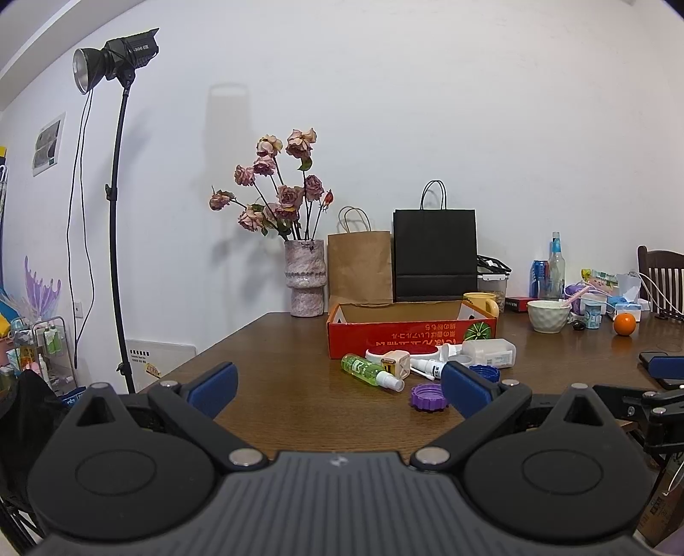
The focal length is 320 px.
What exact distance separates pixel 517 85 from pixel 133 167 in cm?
164.6

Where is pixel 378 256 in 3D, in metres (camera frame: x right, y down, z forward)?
(0.117, -0.091, 0.992)

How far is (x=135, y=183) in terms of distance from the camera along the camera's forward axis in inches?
45.30

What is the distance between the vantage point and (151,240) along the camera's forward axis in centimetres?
116.6

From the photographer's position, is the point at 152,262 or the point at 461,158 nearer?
the point at 461,158

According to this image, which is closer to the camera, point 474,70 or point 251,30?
point 474,70

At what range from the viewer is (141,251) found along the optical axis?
1.18 metres

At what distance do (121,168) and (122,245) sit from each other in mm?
365

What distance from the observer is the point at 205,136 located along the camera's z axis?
42.89 inches

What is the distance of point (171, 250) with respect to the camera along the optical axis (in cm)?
115.8

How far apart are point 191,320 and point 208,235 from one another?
1.148 feet

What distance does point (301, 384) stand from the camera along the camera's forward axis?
483 mm

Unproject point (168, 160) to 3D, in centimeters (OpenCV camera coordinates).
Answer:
(-71.9, -52.0, 111.9)

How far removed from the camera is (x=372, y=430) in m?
0.34

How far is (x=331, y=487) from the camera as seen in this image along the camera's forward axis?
5.0 centimetres

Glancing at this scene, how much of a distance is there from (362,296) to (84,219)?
143.4 centimetres

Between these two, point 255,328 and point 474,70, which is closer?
point 255,328

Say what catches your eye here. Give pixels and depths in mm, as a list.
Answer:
- red cardboard box [411, 336]: 579 mm
- light stand [113, 228]: 814 mm
- green spray bottle [371, 372]: 467 mm
- purple lid [428, 397]: 376 mm
- black bag [435, 252]: 926 mm
- brown bag [360, 265]: 1005 mm
